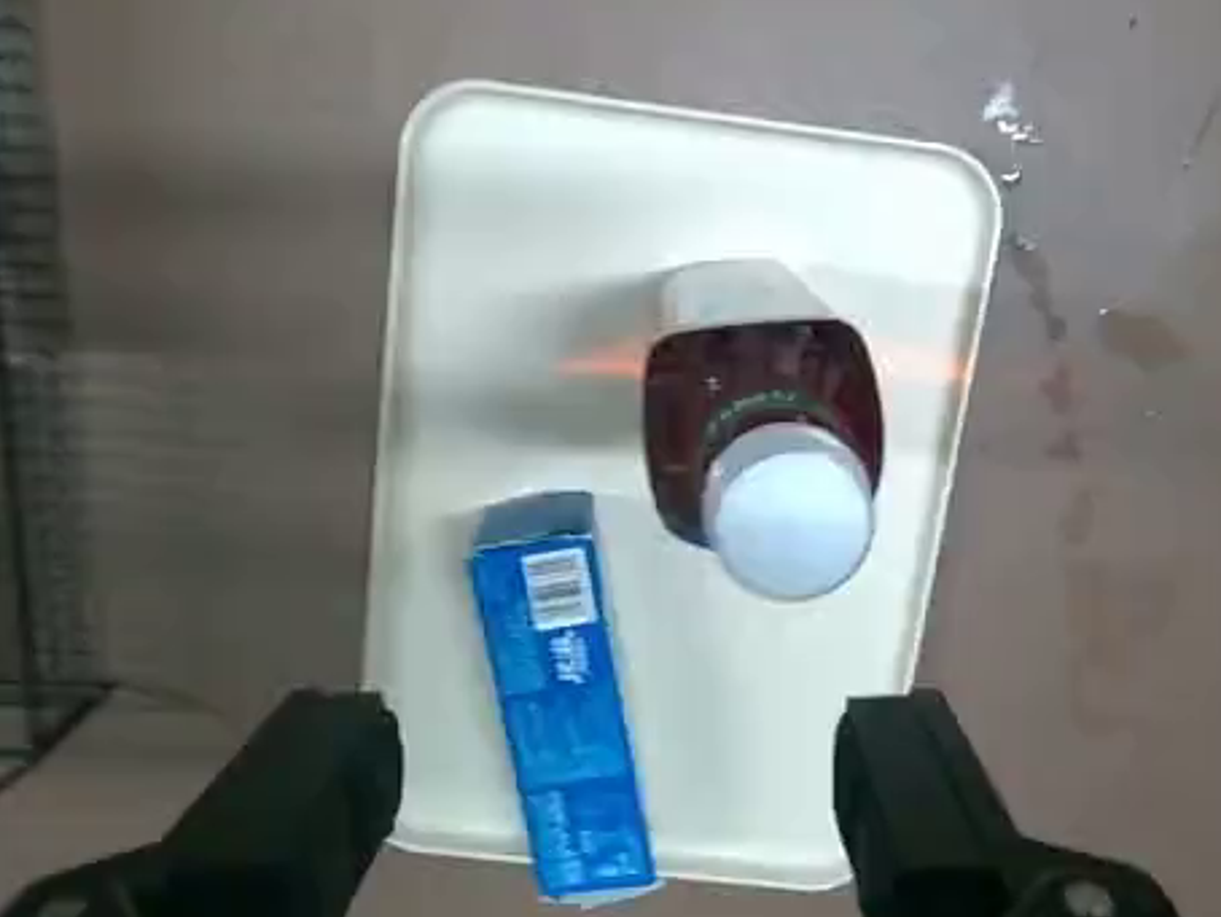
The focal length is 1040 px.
For my depth test, please say which of the standing tea bottle at (762, 436) and the white tray at (904, 205) is the farther object.
A: the white tray
B: the standing tea bottle

A

Set the gripper width for the flat blue Oreo packet at (563, 689): how wide is it?
A: 0.03m
B: 0.05m

B

Determine the length of the flat blue Oreo packet at (563, 689).
A: 0.08m
B: 0.19m
C: 0.13m

B

